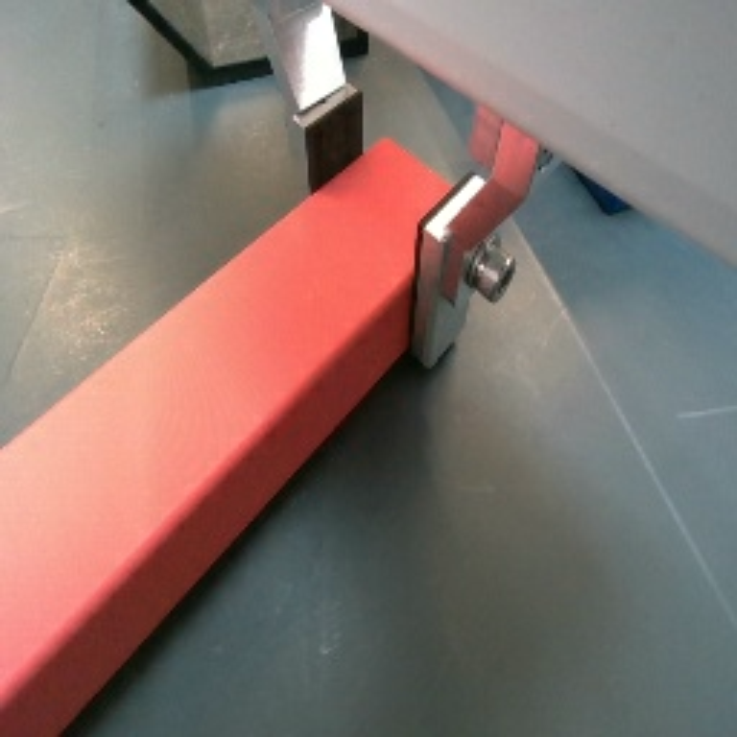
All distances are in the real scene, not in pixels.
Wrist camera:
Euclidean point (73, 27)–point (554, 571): 30 cm
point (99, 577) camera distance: 9 cm
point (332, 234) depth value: 14 cm
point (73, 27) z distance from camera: 24 cm
